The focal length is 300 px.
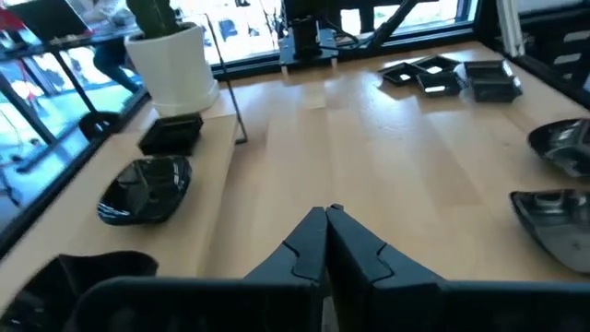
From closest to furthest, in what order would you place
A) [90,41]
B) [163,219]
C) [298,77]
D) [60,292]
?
[60,292]
[163,219]
[298,77]
[90,41]

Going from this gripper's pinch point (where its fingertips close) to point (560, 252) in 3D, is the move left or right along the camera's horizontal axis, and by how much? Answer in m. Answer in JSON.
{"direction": "right", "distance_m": 0.189}

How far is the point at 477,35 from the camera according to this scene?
2.008 feet

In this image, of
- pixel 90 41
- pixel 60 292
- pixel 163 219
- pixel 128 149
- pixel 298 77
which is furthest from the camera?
pixel 90 41

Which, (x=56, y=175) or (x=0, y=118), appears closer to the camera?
(x=56, y=175)

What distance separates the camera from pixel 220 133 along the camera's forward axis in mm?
397

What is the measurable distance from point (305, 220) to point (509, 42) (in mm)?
644

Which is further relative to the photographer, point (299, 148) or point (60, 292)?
point (299, 148)

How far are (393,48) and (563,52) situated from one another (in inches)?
14.04

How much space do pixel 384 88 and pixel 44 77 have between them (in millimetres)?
3880

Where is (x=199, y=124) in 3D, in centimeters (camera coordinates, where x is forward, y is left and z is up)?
(38.2, 12.6, 5.6)

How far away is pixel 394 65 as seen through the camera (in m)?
0.595

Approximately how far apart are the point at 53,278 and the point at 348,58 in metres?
0.611

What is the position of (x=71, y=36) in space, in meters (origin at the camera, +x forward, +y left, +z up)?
(1.818, 1.393, 0.816)

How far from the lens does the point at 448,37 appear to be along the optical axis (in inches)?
24.47

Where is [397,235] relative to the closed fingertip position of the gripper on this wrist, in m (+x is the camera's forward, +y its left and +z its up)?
(0.172, -0.085, -0.044)

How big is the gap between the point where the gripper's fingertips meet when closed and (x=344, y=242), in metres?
0.034

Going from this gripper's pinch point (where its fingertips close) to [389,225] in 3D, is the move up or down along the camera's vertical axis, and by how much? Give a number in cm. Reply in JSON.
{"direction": "down", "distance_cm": 3.6}

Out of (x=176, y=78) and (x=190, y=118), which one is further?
(x=176, y=78)

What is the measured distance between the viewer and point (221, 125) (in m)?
0.412

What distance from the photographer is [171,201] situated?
0.270 meters

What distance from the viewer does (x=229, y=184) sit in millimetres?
387

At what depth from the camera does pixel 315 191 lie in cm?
35.0

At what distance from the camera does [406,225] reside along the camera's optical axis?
0.290m

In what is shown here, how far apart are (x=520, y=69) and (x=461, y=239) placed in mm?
401

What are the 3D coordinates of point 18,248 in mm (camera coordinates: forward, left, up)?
(293, 276, -79)

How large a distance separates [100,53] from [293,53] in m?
2.080
